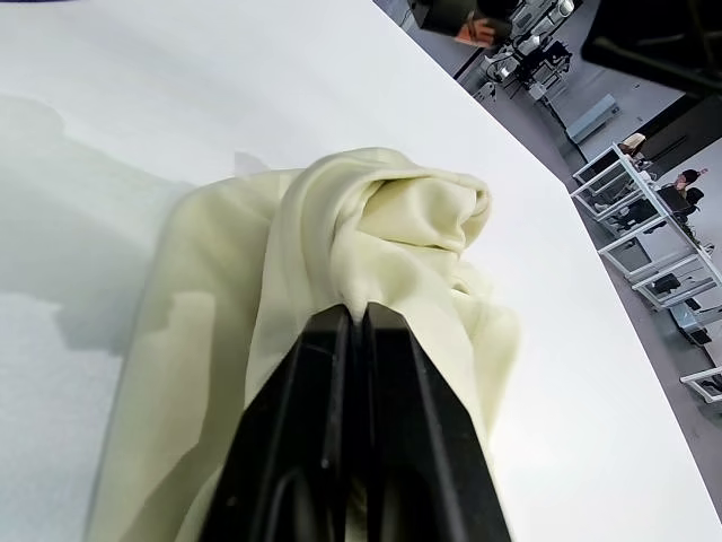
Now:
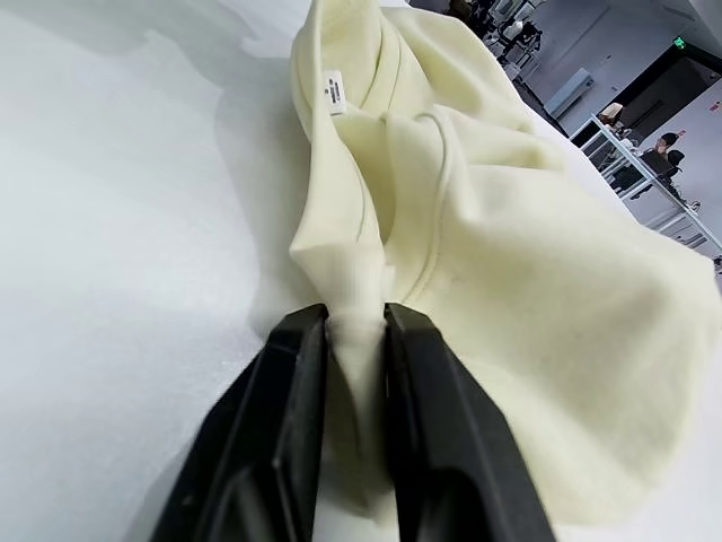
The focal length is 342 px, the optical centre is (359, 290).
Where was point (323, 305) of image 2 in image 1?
on the gripper
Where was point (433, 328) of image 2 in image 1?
on the gripper
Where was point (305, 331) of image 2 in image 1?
on the gripper
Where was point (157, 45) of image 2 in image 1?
out of view
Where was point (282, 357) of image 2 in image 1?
on the gripper
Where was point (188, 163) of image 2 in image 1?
out of view
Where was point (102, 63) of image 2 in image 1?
out of view
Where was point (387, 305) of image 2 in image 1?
on the gripper
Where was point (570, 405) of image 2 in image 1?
out of view
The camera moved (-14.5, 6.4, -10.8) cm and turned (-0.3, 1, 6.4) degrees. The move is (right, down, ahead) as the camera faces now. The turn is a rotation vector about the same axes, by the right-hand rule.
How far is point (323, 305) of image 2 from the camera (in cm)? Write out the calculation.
Match in image 1: it moves with the camera, so can't triangulate
Depth by eye ≈ 9.1 cm
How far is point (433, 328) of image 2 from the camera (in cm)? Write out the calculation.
Match in image 1: it moves with the camera, so can't triangulate
Depth by eye ≈ 7.5 cm
